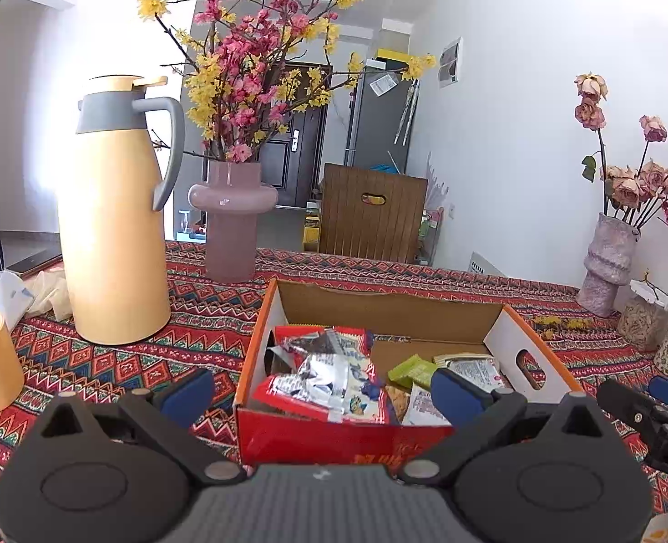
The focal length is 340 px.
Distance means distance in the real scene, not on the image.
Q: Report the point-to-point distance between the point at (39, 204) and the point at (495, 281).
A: Straight line: 3776 millimeters.
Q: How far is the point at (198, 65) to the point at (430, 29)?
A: Around 2991 millimeters.
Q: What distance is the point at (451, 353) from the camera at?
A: 431 millimeters, roughly.
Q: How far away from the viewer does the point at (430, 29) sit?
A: Roughly 2383 millimeters from the viewpoint.
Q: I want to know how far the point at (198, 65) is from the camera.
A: About 328 millimeters.
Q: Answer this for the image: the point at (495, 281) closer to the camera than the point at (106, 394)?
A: no
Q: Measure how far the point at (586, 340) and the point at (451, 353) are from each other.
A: Around 341 millimeters.
